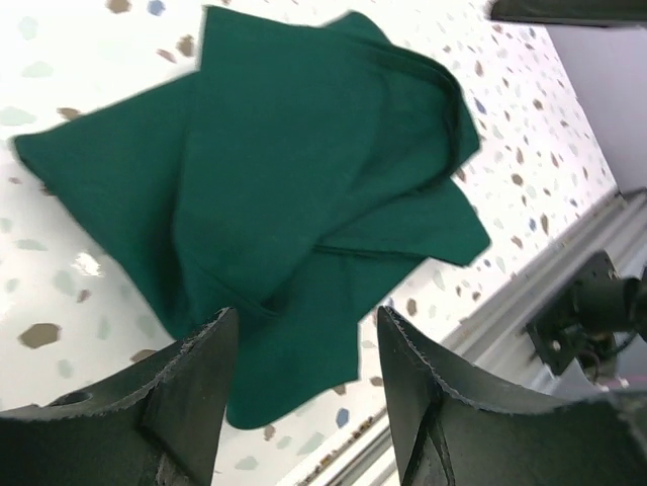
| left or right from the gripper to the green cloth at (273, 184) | left |
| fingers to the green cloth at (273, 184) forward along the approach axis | 0.09 metres |
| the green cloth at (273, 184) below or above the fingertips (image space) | above |
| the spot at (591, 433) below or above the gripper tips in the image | below |
